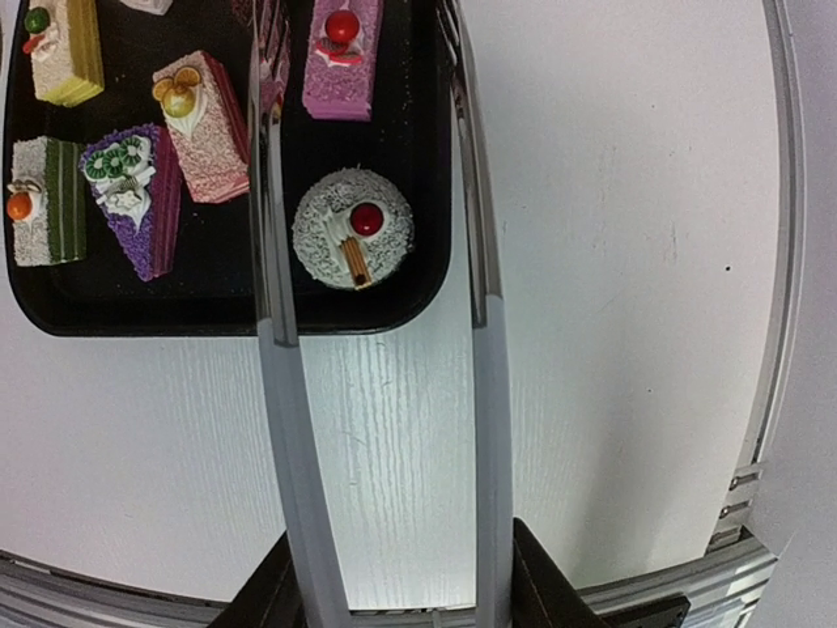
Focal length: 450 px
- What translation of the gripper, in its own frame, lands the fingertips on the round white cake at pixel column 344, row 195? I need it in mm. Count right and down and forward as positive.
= (-24, -53, 120)
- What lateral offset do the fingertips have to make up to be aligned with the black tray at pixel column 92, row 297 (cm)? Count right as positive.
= -17.4
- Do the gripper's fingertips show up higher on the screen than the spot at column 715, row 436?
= No
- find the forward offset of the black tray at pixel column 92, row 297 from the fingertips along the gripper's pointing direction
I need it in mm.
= 132
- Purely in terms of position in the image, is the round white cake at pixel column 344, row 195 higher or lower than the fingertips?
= Higher
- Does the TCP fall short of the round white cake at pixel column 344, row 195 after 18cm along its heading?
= No
